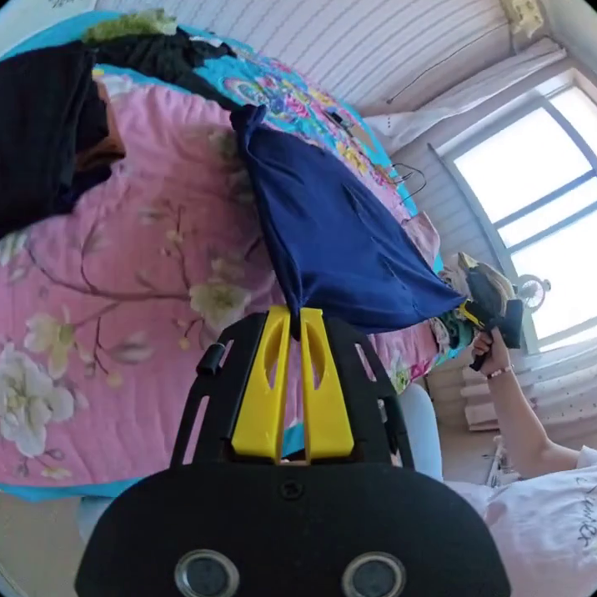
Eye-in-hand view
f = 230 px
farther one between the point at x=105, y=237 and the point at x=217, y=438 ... the point at x=105, y=237
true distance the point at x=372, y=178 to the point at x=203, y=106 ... 880 mm
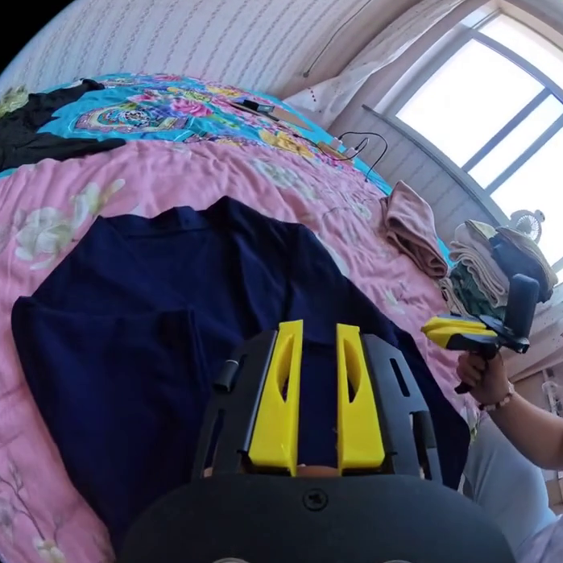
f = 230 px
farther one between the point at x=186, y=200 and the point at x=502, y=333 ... the point at x=186, y=200
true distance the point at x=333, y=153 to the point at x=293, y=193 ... 682 mm
